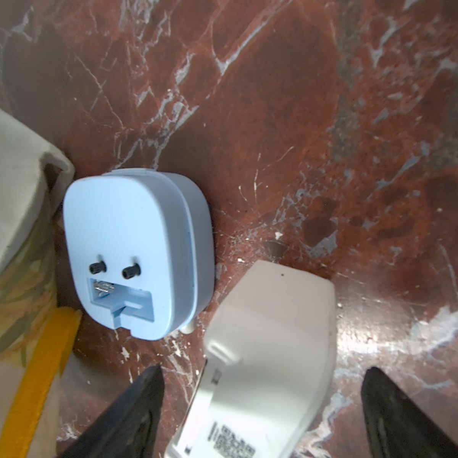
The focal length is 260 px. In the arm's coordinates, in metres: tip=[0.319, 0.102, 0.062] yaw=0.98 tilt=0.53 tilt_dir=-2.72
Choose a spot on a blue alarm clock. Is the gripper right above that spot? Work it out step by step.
Blue alarm clock: pixel (136, 254)
Where the gripper would land: (306, 309)
Gap right in the image ≈ -0.081 m
Gap up in the image ≈ 0.030 m
Image right, in the arm's axes = (cos(yaw), sin(yaw)) = (cos(0.98), sin(0.98)) = (0.557, 0.830)
Image up, in the arm's axes = (-sin(yaw), cos(yaw)) = (-0.830, 0.557)
Move = gap right × image right + gap up × image up = -0.081 × (0.557, 0.830) + 0.030 × (-0.830, 0.557) = (-0.070, -0.051) m
New position = tip + move = (0.319, 0.102) + (-0.070, -0.051) = (0.249, 0.051) m
Length of the move = √((-0.070)² + (-0.051)²) = 0.087 m
Lined up (within 0.02 m)? 0.087 ≥ 0.02, so no
